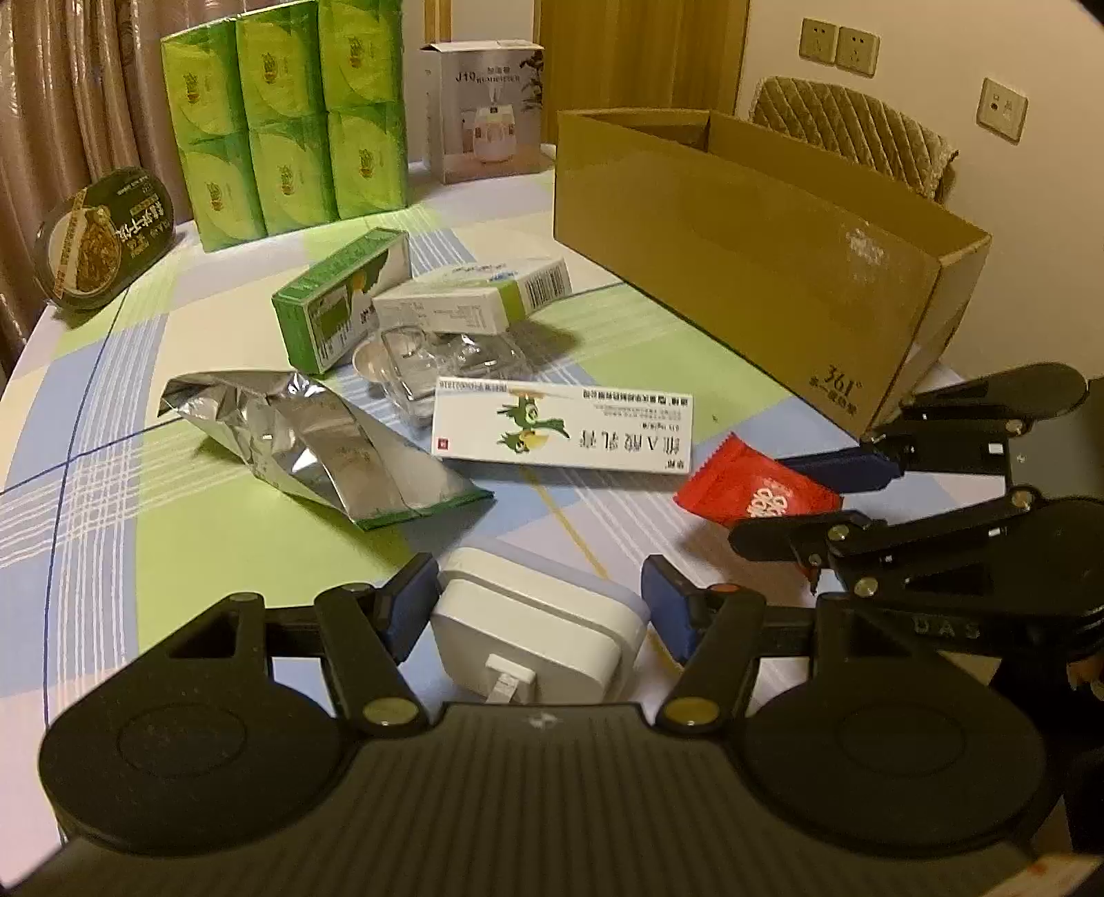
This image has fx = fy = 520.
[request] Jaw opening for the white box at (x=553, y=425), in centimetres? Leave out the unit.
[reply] 3.8
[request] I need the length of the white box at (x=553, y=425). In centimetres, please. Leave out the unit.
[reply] 12.3
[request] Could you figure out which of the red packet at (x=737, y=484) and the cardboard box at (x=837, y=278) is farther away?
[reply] cardboard box
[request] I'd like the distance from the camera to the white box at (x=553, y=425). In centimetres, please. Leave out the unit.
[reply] 24.1
